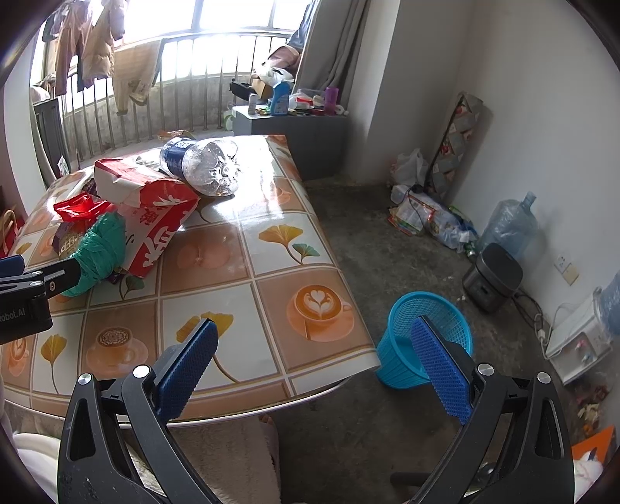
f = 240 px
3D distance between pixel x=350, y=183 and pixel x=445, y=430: 1.320 meters
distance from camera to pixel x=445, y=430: 0.489 meters
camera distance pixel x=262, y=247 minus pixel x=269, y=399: 0.107 meters
